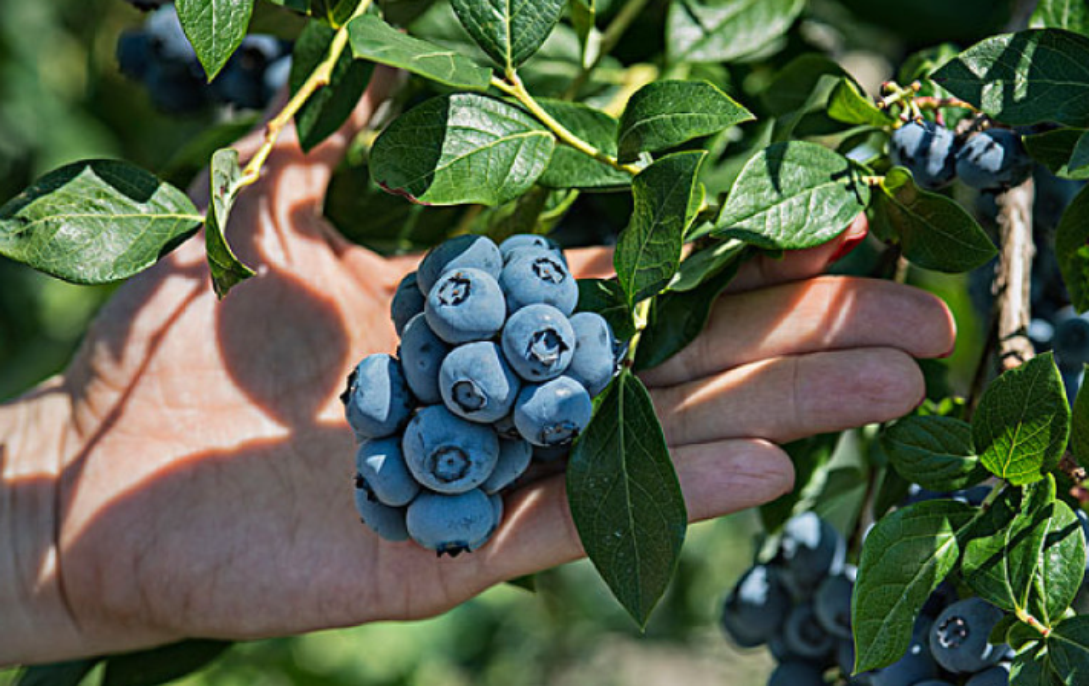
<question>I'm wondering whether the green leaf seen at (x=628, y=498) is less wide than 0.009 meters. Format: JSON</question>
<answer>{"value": false}</answer>
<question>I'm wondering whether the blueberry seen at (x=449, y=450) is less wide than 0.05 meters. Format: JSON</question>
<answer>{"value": true}</answer>
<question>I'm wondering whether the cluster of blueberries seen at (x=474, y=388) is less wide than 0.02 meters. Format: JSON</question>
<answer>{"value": false}</answer>
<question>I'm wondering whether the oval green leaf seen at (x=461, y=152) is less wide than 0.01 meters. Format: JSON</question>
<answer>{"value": false}</answer>
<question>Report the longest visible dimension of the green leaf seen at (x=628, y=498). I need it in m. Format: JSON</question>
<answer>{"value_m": 0.049}</answer>
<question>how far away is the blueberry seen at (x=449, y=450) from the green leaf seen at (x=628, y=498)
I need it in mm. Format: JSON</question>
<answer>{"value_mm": 37}</answer>
